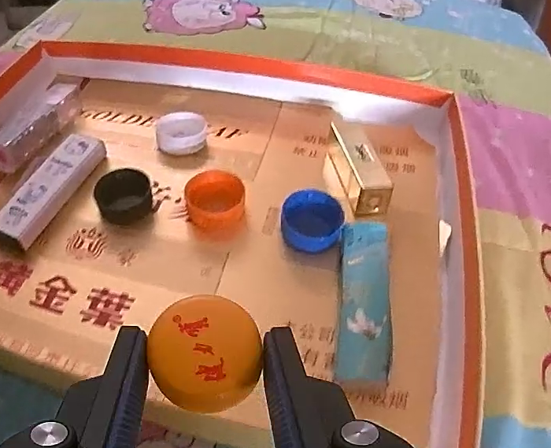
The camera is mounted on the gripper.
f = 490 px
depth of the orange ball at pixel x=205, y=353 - 11 centimeters
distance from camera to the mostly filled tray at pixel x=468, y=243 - 21 centimeters
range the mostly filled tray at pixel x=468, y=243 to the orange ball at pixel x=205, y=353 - 15 centimeters
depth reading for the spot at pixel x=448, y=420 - 17 centimeters
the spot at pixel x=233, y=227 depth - 24 centimeters
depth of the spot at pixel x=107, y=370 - 10 centimeters
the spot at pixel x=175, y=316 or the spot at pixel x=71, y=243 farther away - the spot at pixel x=71, y=243
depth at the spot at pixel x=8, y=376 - 18 centimeters
